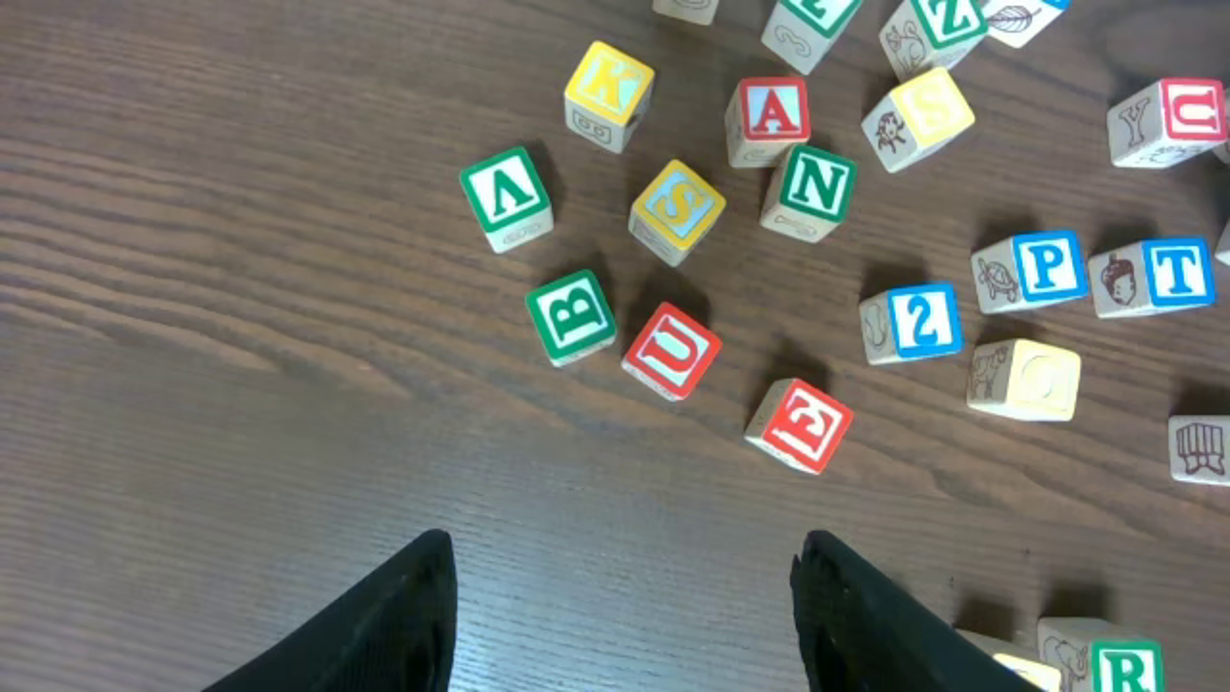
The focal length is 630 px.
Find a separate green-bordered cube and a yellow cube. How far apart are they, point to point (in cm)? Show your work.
Separate green-bordered cube: pixel (506, 193), depth: about 26.1 cm
Yellow cube: pixel (677, 208), depth: about 26.4 cm
Offset across the image: about 7.2 cm
Depth offset = 26.4 - 26.1 = 0.3 cm
Total distance = sqrt(offset across the image^2 + depth offset^2) = sqrt(7.2^2 + 0.3^2) = 7.2 cm
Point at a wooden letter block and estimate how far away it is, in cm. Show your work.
Position in the image: (608, 93)
Edges: (585, 138), (629, 57)
Size in pixels = sqrt((629 - 585)^2 + (138 - 57)^2) = 92 px
Actual size: about 4.0 cm
Distance from the camera = focal length * actual size / size in pixels = 630 * 4.0 / 92 = 27.4 cm
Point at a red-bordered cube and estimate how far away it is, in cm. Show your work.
Position in the image: (677, 346)
Edges: (650, 385), (695, 321)
Size in pixels = sqrt((695 - 650)^2 + (385 - 321)^2) = 78 px
Actual size: about 3.2 cm
Distance from the camera = focal length * actual size / size in pixels = 630 * 3.2 / 78 = 25.8 cm
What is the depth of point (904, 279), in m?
0.297
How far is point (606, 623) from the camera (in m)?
0.272
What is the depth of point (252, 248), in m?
0.283
